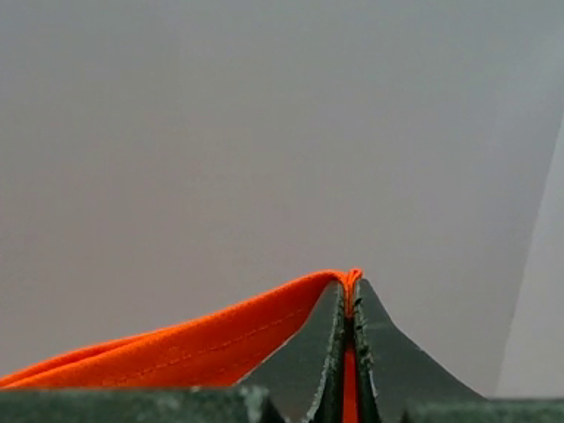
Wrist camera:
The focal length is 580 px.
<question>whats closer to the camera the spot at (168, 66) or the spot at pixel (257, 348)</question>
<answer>The closer one is the spot at pixel (257, 348).</answer>
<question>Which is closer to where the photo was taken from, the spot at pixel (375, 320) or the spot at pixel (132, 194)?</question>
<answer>Closer: the spot at pixel (375, 320)</answer>
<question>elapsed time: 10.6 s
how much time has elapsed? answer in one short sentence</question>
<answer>10.6 seconds have elapsed.</answer>
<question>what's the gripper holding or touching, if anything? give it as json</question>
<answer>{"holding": "orange fabric"}</answer>
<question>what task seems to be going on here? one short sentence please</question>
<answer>it looks like the gripper is lifting or moving a piece of orange cloth.</answer>
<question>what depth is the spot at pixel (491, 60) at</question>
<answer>Roughly 64.9 centimetres from the viewpoint.</answer>
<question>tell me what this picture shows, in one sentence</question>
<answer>a dark gripper is pinching the edge of a piece of bright orange fabric with visible stitching, against a plain pale grey background.</answer>
